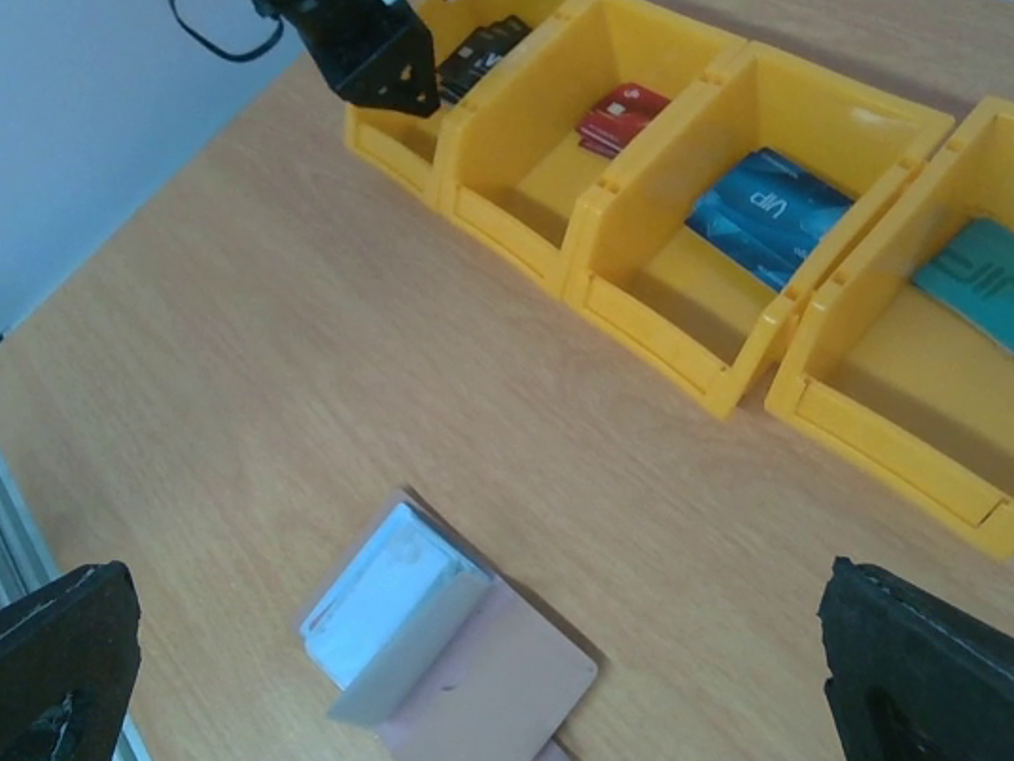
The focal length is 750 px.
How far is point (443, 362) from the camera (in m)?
0.489
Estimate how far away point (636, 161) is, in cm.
41.0
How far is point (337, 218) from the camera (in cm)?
58.6
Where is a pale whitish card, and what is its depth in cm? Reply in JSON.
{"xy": [388, 597], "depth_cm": 41.4}
